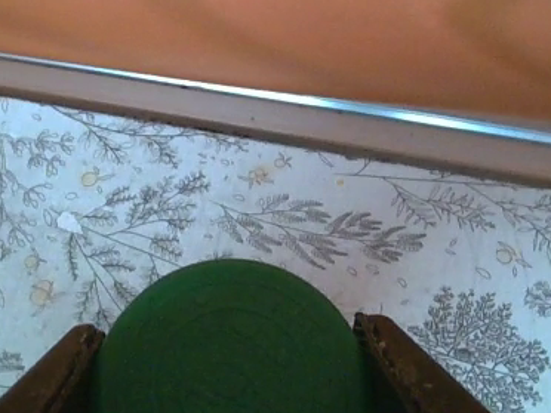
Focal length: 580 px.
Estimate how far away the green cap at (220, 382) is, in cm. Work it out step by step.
Physical span: about 3.8 cm
Edge pixels: (95, 382), (368, 382)
Span in the image = 368 - 95 = 273 px
Distance = focal length * physical span / span in the image = 580 * 3.8 / 273 = 8.1 cm
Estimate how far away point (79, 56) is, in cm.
38.7
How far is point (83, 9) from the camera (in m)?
0.348
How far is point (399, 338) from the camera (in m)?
0.082
